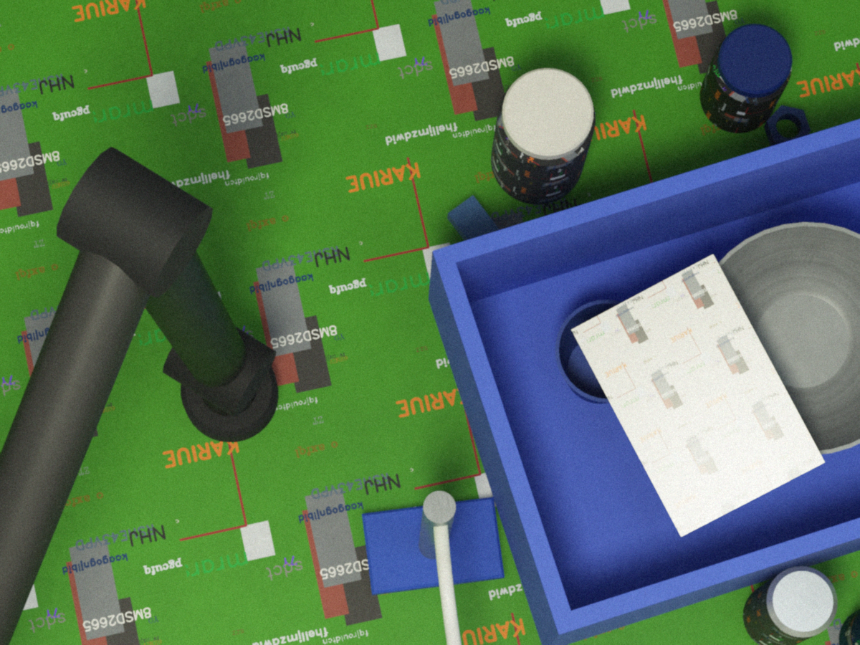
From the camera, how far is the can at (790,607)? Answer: 1.86 m.
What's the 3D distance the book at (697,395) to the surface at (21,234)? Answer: 0.57 m.
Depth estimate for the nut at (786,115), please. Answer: 2.07 m.
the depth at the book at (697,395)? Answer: 1.89 m.
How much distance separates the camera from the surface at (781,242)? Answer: 1.93 m.
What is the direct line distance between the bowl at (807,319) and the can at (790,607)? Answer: 0.24 m.
